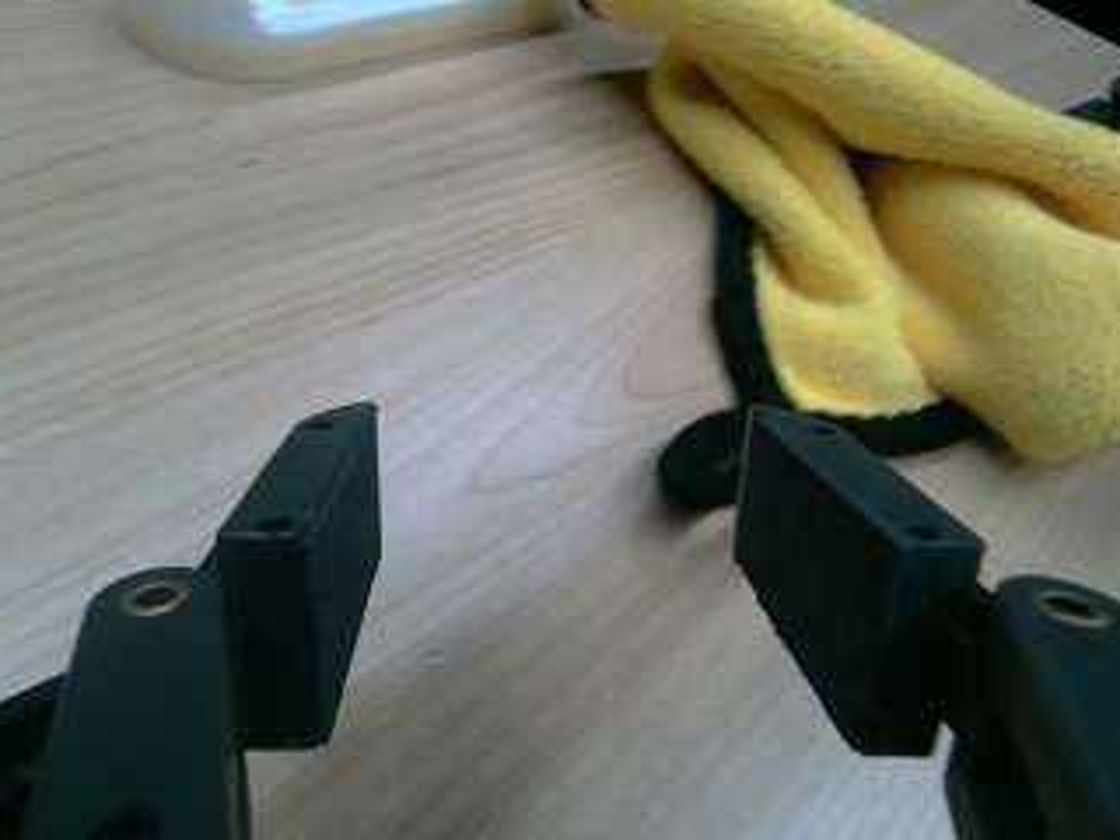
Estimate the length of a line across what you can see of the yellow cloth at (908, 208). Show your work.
Actual size: about 9.4 cm
Edge pixels: (865, 414), (940, 58)
Size in pixels = sqrt((940 - 865)^2 + (414 - 58)^2) = 364 px
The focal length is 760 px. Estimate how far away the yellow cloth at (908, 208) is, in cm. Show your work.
Distance = focal length * actual size / size in pixels = 760 * 9.4 / 364 = 19.6 cm
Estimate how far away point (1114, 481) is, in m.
0.19
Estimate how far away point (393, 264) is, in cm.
18.1
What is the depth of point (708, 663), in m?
0.14
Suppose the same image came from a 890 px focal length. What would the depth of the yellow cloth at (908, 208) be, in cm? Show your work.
Distance = focal length * actual size / size in pixels = 890 * 9.4 / 364 = 23.0 cm
